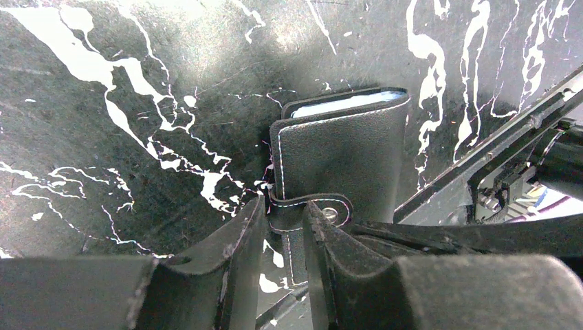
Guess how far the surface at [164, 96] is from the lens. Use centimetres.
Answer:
11.5 centimetres
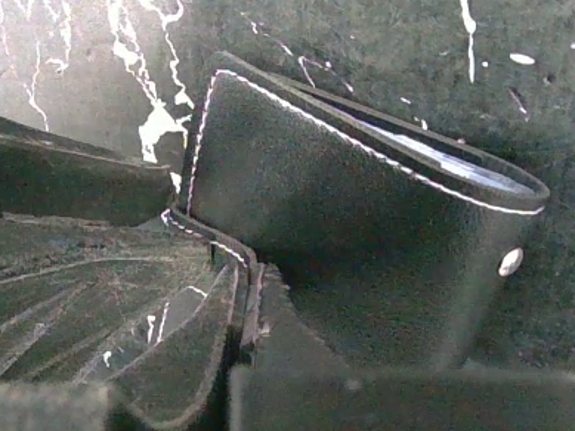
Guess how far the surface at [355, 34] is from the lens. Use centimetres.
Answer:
14.0 centimetres
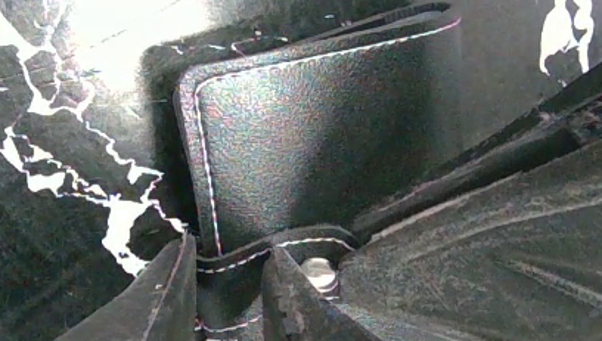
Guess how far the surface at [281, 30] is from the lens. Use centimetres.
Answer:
15.3 centimetres
